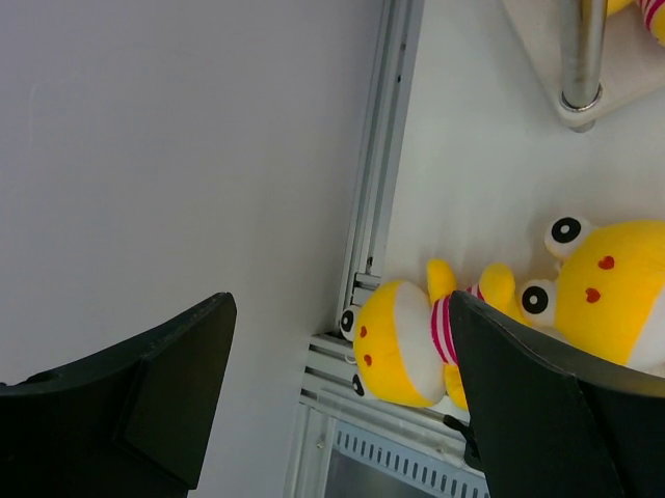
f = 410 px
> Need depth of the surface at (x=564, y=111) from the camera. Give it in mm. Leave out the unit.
342
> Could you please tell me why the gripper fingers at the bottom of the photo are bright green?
The gripper fingers are actually black rather than bright green.
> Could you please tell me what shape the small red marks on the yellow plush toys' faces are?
The small red marks are heart-shaped.
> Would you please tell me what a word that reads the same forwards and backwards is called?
Such a word is called a palindrome.
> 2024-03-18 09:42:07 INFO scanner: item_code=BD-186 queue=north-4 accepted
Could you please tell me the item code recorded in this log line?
It is BD-186.
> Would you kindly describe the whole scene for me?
The view looks down past two dark gripper fingers at yellow and white plush toys with bulging eyes, resting on a pale surface. A plain grey panel fills the left side, with metal framing beside it and a slotted strip near the bottom. A shiny metal post stands on a light-coloured base at the upper right.
